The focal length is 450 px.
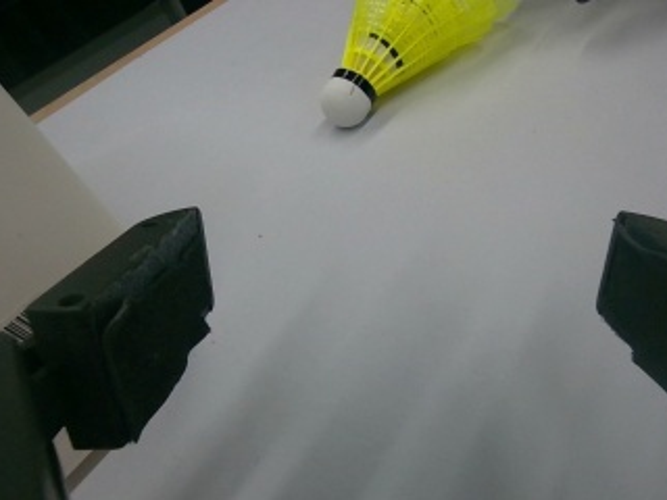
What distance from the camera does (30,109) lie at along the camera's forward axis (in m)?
1.49

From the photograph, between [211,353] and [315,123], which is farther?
[315,123]

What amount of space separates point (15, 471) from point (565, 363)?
132 millimetres

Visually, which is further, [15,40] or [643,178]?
[15,40]

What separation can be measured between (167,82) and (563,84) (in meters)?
0.30

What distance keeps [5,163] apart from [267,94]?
8.07 inches

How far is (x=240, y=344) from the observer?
0.17 metres

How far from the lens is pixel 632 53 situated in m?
0.23

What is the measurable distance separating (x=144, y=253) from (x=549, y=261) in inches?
5.30

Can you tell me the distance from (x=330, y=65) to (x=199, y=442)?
0.26m

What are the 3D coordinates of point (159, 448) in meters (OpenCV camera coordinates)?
(-0.057, 0.066, 0.154)

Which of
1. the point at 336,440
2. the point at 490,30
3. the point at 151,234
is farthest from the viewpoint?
the point at 490,30

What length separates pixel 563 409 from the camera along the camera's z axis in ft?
0.40

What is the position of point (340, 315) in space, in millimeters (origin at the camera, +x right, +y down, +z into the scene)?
(3, 25, 170)

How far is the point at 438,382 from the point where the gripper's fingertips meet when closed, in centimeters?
6.0

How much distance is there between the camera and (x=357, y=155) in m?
0.24

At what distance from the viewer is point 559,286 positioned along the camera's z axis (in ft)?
0.49

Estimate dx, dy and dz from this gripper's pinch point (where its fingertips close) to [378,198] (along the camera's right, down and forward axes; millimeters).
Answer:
(7, -19, 101)

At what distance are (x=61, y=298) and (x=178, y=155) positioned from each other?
239 millimetres

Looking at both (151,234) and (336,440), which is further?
(336,440)

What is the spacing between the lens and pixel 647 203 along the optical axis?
0.16 meters

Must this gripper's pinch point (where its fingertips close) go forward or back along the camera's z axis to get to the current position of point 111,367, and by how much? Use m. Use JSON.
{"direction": "back", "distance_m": 0.038}

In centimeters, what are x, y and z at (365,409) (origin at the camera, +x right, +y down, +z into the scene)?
(1.0, 5.0, 14.1)

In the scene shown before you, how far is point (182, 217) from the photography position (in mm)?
91

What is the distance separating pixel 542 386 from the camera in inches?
5.07

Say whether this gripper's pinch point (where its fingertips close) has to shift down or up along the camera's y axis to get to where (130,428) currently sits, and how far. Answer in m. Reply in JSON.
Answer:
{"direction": "down", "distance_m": 0.032}

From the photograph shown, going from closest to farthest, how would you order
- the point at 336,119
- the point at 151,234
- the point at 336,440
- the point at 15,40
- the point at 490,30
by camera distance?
the point at 151,234 < the point at 336,440 < the point at 336,119 < the point at 490,30 < the point at 15,40
